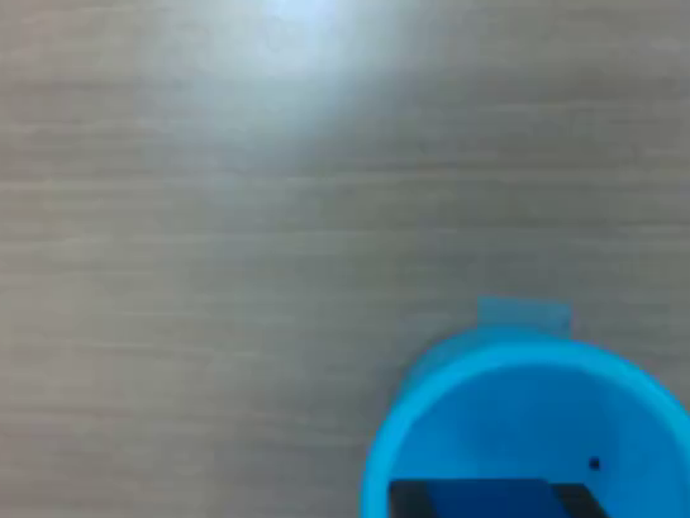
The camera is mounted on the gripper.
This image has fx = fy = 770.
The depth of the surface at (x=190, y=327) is 29.4 cm.
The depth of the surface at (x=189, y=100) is 28.7 cm.
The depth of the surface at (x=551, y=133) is 28.1 cm.
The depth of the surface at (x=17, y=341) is 29.8 cm.
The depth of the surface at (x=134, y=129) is 28.9 cm.
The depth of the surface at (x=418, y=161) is 28.4 cm.
